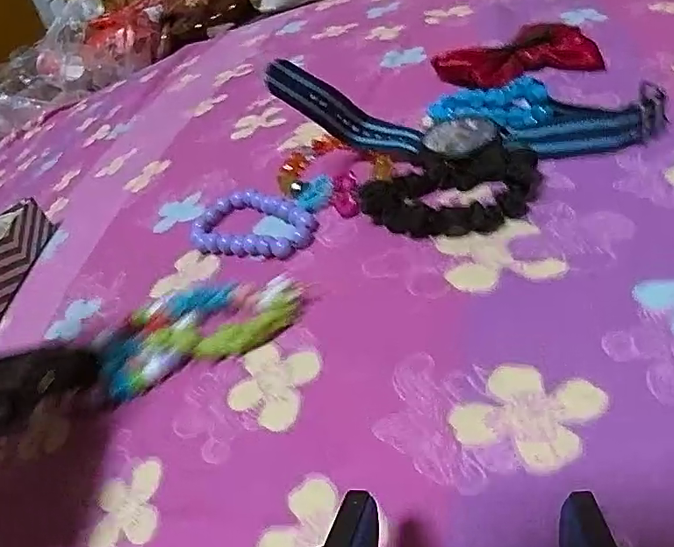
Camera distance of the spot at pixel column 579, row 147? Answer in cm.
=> 22.5 centimeters.
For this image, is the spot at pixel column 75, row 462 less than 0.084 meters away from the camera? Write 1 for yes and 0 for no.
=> 0
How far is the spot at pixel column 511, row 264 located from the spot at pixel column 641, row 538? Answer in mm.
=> 111 millimeters.
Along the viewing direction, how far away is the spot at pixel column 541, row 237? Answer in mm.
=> 198 millimeters.
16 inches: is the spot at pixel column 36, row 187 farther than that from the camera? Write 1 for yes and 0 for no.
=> 1
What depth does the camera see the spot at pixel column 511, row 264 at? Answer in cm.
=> 19.2 centimeters.
